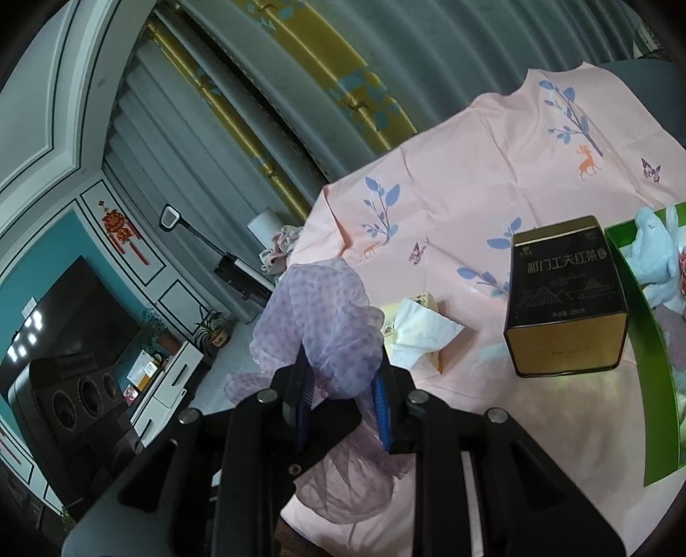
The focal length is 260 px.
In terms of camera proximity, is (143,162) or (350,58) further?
(143,162)

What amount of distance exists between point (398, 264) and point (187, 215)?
1767 mm

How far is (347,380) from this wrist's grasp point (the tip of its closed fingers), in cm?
3.8

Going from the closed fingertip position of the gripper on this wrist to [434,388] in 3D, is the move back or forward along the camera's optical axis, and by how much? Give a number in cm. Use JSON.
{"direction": "forward", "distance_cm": 16.9}

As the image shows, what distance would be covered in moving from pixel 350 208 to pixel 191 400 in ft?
6.803

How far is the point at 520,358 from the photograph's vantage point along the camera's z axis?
0.210m

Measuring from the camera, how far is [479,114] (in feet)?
1.622

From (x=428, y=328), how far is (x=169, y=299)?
2.521 m

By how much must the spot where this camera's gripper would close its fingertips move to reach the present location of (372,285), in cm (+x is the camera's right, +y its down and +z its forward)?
(6.2, -2.7, 46.8)

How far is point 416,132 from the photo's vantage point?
37.72 inches

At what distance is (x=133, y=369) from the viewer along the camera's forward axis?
1.606 metres

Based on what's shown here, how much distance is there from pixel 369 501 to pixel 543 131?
685 mm

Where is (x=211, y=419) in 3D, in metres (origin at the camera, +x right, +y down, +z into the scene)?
(-0.043, 0.045, 0.069)

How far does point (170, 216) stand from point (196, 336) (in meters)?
1.354

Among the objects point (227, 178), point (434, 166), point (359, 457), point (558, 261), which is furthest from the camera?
point (227, 178)

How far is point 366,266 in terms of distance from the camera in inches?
26.84

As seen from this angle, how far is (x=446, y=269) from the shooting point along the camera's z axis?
0.449 metres

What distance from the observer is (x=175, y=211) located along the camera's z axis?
124.9cm

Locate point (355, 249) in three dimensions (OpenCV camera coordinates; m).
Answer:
(0.033, -0.098, 0.806)

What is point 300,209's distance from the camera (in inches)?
53.33

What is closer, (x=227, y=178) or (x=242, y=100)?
(x=242, y=100)

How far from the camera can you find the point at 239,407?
7.0cm

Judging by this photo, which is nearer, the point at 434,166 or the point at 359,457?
the point at 359,457

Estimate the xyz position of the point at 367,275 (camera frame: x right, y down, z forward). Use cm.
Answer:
(5.5, -1.4, 64.4)

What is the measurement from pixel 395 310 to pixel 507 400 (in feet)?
0.685

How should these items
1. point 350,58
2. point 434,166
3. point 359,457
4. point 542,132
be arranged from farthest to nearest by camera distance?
1. point 350,58
2. point 434,166
3. point 542,132
4. point 359,457

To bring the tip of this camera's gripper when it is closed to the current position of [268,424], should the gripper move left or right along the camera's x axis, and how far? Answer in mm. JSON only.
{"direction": "left", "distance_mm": 24}
